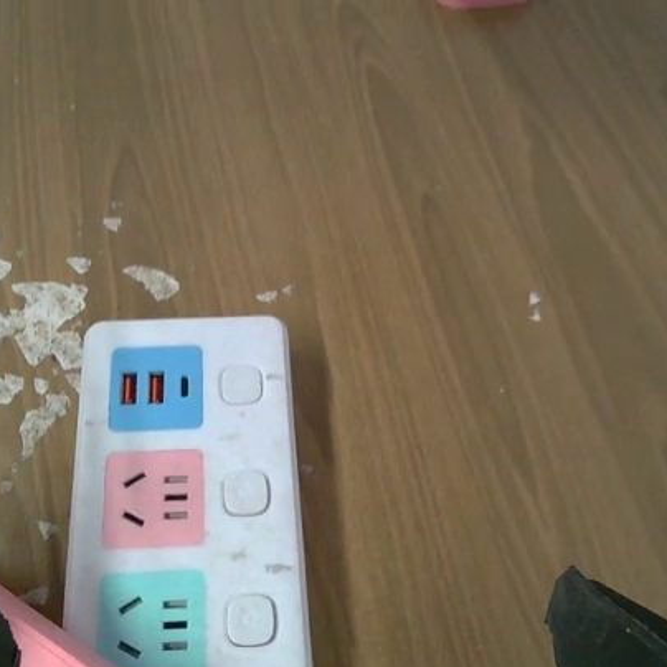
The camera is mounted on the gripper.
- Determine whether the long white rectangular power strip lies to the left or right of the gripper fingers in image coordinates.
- Left.
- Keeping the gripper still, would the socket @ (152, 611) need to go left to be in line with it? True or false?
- False.
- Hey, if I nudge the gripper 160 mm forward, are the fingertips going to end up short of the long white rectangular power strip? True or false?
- False.
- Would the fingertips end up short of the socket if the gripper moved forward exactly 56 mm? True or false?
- True.
